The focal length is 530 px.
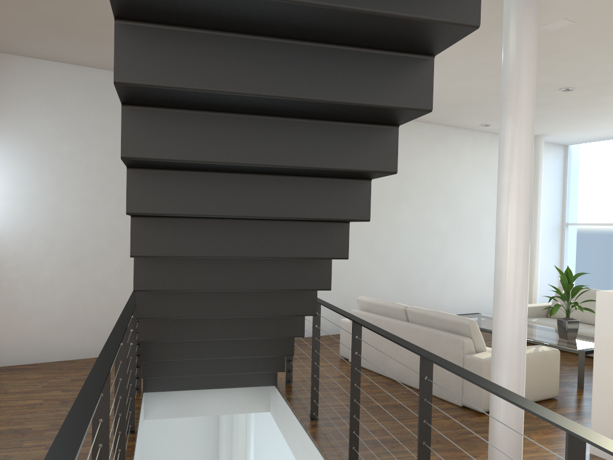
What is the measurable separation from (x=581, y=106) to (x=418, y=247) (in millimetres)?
2222

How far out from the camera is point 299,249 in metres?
2.29

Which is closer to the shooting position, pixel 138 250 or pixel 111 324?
pixel 138 250

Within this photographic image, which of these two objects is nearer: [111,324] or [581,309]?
[581,309]

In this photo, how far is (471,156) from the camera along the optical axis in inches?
262

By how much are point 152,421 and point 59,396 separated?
2309mm

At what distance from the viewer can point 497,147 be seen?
6883 millimetres

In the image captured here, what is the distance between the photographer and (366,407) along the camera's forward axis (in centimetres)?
337

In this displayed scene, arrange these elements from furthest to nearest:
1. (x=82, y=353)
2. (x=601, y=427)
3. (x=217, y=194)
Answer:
(x=82, y=353), (x=601, y=427), (x=217, y=194)

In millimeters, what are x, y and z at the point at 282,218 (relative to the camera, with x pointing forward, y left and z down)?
(2017, 92, -97)

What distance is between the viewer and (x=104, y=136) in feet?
14.5

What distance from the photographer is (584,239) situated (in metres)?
7.40

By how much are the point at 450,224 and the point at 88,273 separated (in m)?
4.17

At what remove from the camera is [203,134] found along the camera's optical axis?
169 cm

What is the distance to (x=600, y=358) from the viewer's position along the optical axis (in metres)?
2.70

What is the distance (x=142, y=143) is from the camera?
1.64 metres

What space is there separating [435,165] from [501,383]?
14.1 feet

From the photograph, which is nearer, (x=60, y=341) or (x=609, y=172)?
(x=60, y=341)

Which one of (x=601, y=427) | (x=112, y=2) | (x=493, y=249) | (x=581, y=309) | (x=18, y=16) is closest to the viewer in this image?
(x=112, y=2)

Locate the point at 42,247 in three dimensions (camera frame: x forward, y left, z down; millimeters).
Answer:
(4224, 2104, 25)

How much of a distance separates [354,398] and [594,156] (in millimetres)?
6375

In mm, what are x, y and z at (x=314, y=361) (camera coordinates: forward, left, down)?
(3152, -48, 698)

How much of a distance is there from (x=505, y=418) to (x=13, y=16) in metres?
3.62
